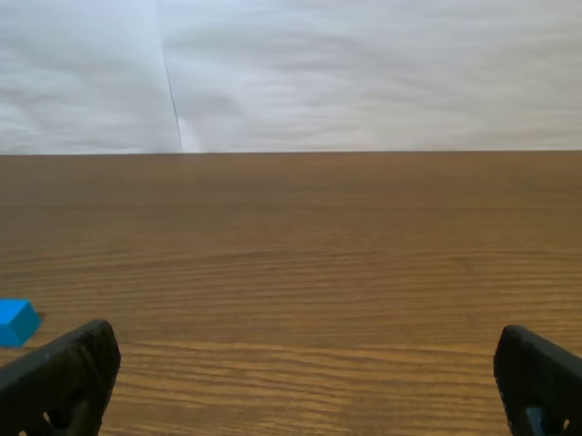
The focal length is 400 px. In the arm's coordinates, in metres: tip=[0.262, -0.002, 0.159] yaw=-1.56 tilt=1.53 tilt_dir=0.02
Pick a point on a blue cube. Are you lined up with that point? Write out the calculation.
Blue cube: pixel (7, 321)
Going straight down, the gripper lands: below the picture
Error right in the picture ≈ -0.240 m
Error up in the picture ≈ 0.152 m
Picture right, in the arm's axes = (cos(yaw), sin(yaw)) = (cos(-1.56), sin(-1.56)) = (0.011, -1.000)
Picture up, in the arm's axes = (-sin(yaw), cos(yaw)) = (1.000, 0.011)
Move = error right * picture right + error up * picture up = -0.240 * (0.011, -1.000) + 0.152 * (1.000, 0.011) = (0.149, 0.242) m
New position = tip + move = (0.262, -0.002) + (0.149, 0.242) = (0.411, 0.240) m
Distance to move = sqrt(0.149^2 + 0.242^2) = 0.284 m
Lined up (within 0.02 m)? 0.284 >= 0.02, so no
